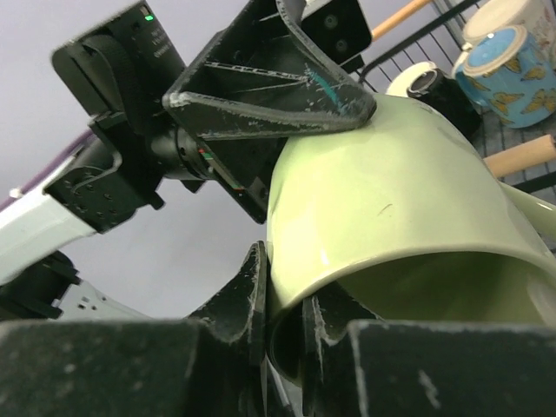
Which has the larger depth value, point 145,46 or point 400,234?
=> point 145,46
How far into the scene is point 169,303, counting from the camera (millimetres)? No need to be exact. Just the number.
=> 854
What is the distance between the camera and point 235,223 (millimetres)? No need to be exact. Just the number.
=> 828
